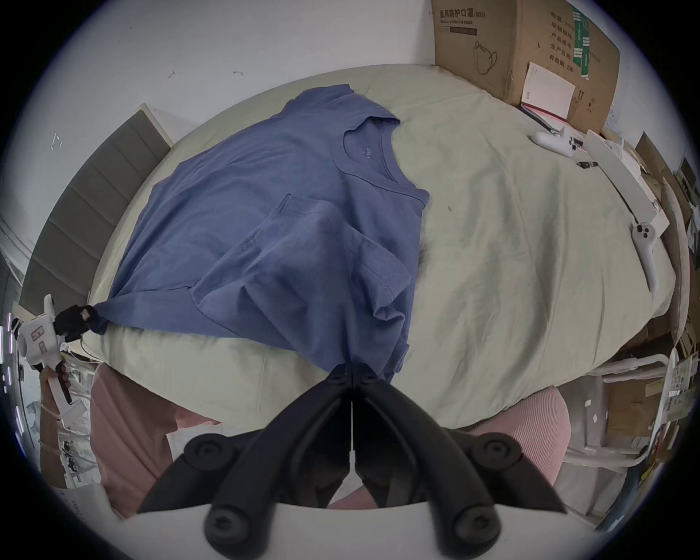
Operator: What is the depth separation between pixel <277, 352> and pixel <185, 272>, the farther of the two? Tell me briefly.
Robot: About 1.9 inches.
Operator: Check which of pixel <339, 150> and pixel <237, 339> is farther from the camera. Tell me briefly.
Robot: That would be pixel <339, 150>.
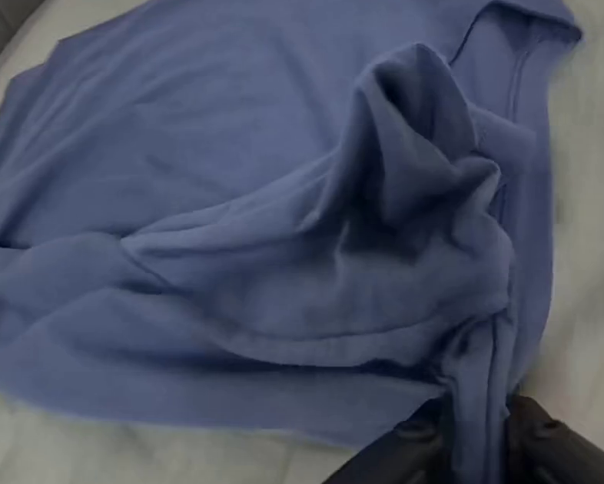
Operator: What is the depth separation between pixel <523, 188> and pixel <131, 361>, the farther of the two? Tell me briefly.
Robot: About 2.6 inches.
Operator: Check which of pixel <230, 193> and pixel <399, 476> is farther from the camera. Tell me briefly.
Robot: That would be pixel <230, 193>.
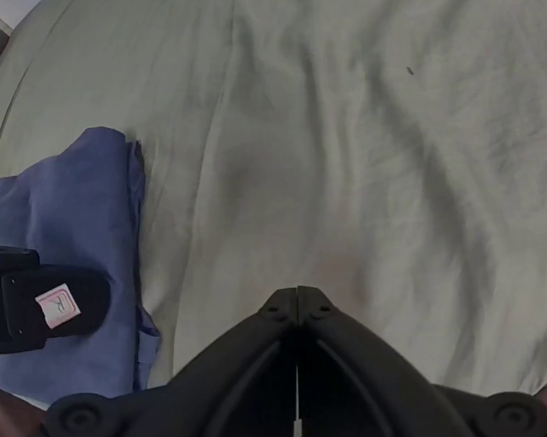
Operator: What is the depth separation between pixel <297, 20> and pixel <59, 101>, the farther of the two? Tell me briefly.
Robot: About 4.5 inches.
Operator: Check which of pixel <412, 346> and pixel <327, 102> is farther from the camera. Tell me briefly.
Robot: That would be pixel <327, 102>.
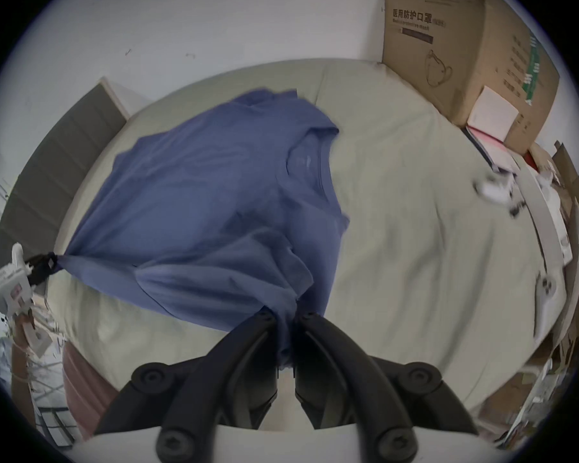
Operator: What is the depth separation between pixel <341, 175> and pixel <349, 97>, the farther of the two? Tell me briefly.
Robot: About 4.3 inches.
Operator: Check which of pixel <234, 134> and pixel <347, 286> is farther from the camera. Tell me briefly.
Robot: That would be pixel <234, 134>.
